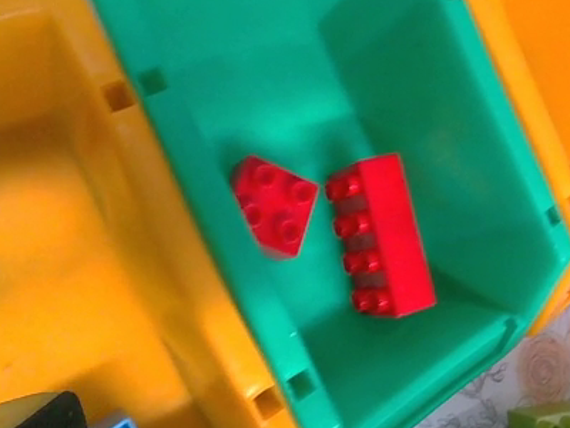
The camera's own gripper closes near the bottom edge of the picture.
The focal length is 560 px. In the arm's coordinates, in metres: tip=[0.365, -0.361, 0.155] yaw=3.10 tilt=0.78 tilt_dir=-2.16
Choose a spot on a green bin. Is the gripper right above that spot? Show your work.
Green bin: at (335, 56)
Where the gripper would land: (233, 385)
Offset right in the image ≈ 0.065 m
Offset up in the image ≈ 0.135 m
Image right, in the arm's axes = (cos(yaw), sin(yaw)) = (cos(3.10), sin(3.10)) = (-0.999, 0.042)
Image up, in the arm's axes = (-sin(yaw), cos(yaw)) = (-0.042, -0.999)
Move = offset right × image right + offset up × image up = 0.065 × (-0.999, 0.042) + 0.135 × (-0.042, -0.999) = (-0.071, -0.132) m
Target = tip + move = (0.365, -0.361) + (-0.071, -0.132) = (0.294, -0.493) m
Distance to move = √((-0.071)² + (-0.132)²) = 0.150 m
Lined up (within 0.02 m)? 0.150 ≥ 0.02, so no
